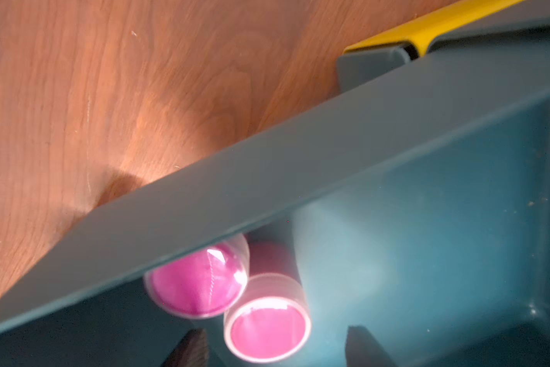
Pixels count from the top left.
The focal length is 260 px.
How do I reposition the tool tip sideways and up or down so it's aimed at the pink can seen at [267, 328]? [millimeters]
left 4; up 0
